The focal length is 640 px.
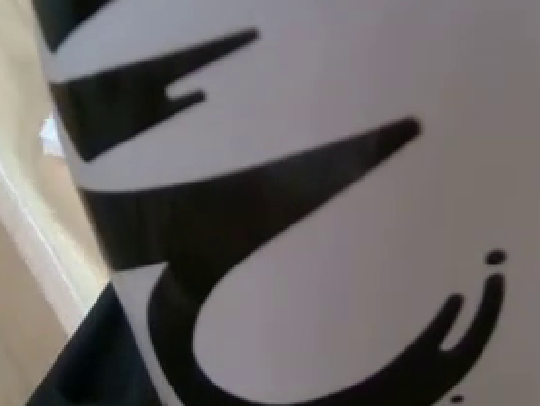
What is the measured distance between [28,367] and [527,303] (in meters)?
1.241

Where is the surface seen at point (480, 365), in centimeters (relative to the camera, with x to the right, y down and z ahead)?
(2.0, 1.6, 6.0)

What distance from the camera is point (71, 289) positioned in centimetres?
35.3

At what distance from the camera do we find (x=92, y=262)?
0.375 metres

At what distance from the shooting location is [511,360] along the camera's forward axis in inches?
2.35

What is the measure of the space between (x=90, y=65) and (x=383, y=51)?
25 mm

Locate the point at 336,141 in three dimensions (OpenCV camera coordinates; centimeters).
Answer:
(0.5, -0.5, 5.1)

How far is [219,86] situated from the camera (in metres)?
0.052

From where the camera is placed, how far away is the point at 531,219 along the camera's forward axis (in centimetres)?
5.2

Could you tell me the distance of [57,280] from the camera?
0.354 meters

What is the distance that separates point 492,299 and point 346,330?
0.014 metres

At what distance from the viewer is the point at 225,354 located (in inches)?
2.56

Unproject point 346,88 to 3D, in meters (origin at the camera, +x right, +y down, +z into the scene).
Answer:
(0.006, -0.009, 0.049)

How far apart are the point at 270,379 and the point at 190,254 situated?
15 millimetres

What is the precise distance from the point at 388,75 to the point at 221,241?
21mm

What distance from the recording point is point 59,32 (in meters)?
0.058

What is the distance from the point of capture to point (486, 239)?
0.053 m
